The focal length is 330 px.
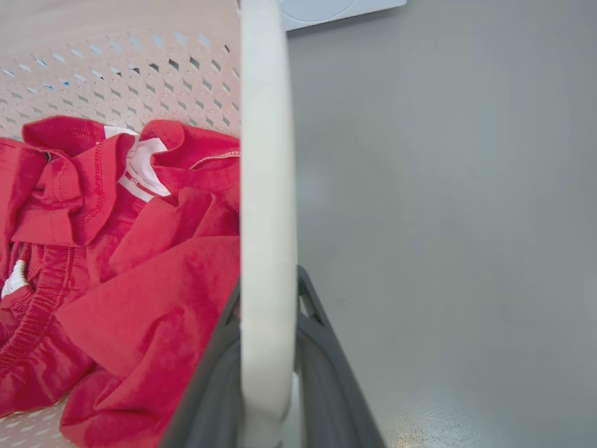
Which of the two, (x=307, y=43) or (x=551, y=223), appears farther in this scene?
(x=307, y=43)

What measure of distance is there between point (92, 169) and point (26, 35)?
0.073 meters

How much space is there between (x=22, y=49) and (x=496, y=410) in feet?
0.958

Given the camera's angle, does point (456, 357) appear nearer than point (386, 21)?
Yes

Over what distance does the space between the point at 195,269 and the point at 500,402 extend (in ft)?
0.514

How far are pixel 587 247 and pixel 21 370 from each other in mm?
303

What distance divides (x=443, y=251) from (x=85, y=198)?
0.209 m

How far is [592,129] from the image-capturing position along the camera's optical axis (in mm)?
163

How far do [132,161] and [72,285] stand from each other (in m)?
0.085

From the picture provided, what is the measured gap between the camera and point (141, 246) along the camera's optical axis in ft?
0.603

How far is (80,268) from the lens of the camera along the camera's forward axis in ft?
0.634

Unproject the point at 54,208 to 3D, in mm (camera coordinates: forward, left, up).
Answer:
(192, 150, 10)

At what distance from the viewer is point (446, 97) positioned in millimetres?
191

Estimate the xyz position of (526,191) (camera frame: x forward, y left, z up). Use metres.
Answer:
(0.168, -0.108, 0.015)

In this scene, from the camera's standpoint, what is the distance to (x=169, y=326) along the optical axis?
0.525 feet

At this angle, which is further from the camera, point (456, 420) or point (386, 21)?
point (386, 21)

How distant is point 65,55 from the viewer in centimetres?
17.1

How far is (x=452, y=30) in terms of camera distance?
197 millimetres

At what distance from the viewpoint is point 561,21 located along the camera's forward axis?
17.8 centimetres

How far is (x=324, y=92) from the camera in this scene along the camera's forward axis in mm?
218

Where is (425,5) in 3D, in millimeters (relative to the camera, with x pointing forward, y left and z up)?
(206, -73, 126)
